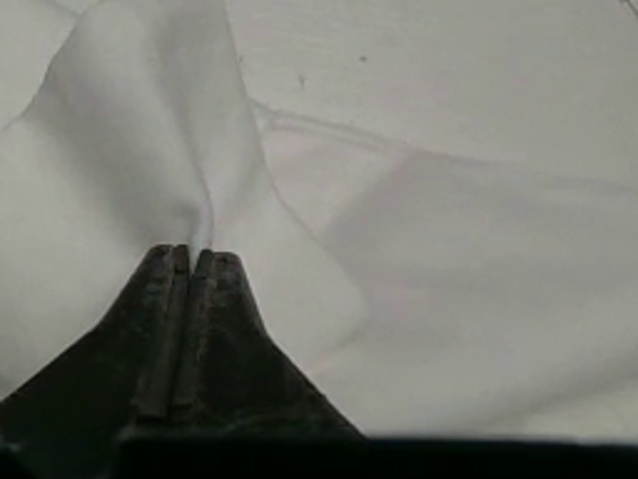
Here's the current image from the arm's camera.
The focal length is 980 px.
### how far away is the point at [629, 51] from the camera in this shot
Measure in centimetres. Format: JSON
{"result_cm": 30.9}

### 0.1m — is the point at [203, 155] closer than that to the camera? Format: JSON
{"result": false}

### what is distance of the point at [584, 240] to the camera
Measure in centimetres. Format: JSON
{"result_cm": 27.4}

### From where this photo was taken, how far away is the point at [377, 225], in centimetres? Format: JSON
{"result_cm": 27.5}

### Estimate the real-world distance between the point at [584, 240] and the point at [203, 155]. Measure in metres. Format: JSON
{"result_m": 0.133}

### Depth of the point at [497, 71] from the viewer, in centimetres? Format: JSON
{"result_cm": 29.9}

